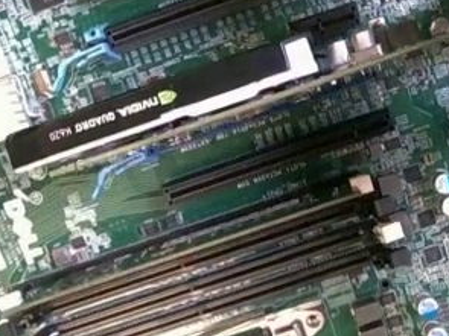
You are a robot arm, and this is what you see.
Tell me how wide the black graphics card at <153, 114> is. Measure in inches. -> 0.4
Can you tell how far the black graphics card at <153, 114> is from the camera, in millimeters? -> 160
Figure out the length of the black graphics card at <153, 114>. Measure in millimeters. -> 87
